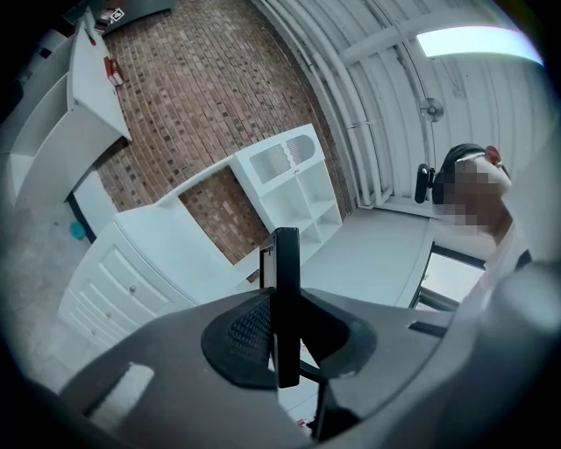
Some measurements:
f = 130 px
Looking at the spot at pixel 211,229 and the spot at pixel 321,200, the one further back is the spot at pixel 321,200.
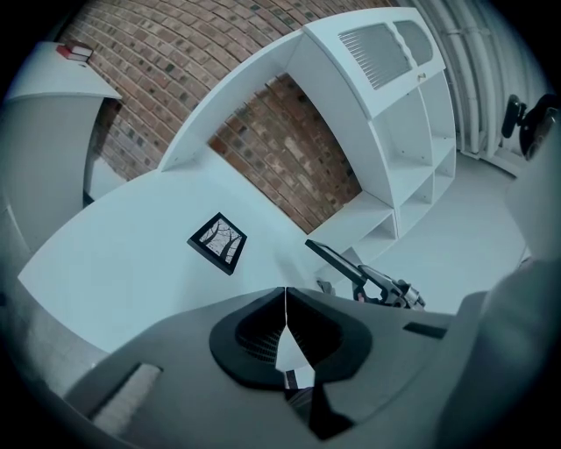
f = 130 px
Looking at the spot at pixel 205,277 and the spot at pixel 344,196, the one further back is the spot at pixel 344,196.
